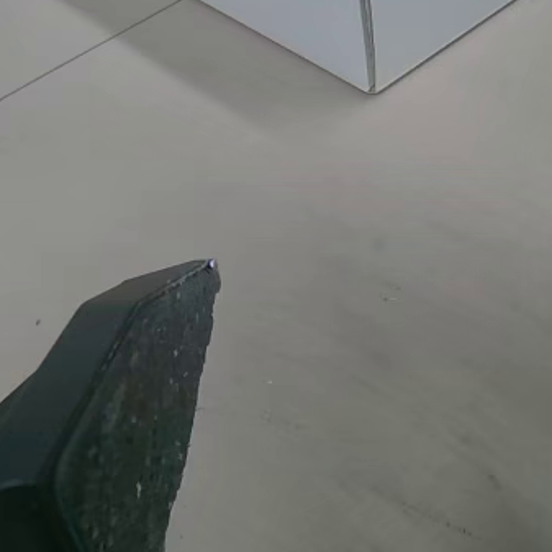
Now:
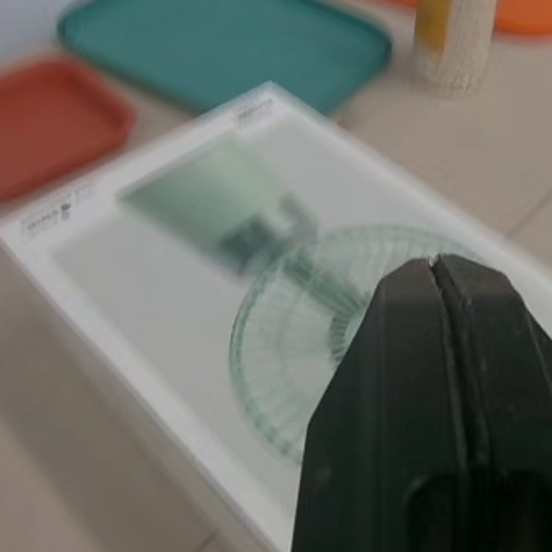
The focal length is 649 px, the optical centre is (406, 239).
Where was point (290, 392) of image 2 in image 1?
out of view
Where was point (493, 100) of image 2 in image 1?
out of view
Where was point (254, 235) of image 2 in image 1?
out of view
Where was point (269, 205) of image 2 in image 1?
out of view
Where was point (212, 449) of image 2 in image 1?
out of view
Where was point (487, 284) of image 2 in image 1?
on the gripper
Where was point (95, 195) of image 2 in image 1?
out of view
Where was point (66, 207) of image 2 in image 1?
out of view
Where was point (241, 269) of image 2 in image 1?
out of view
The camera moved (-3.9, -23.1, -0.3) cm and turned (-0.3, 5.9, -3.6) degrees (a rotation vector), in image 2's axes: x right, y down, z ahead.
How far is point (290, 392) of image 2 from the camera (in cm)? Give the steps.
In image 1: out of view, so can't triangulate
Depth ≈ 22.5 cm
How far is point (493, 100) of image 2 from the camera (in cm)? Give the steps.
In image 1: out of view, so can't triangulate
Depth ≈ 47.4 cm
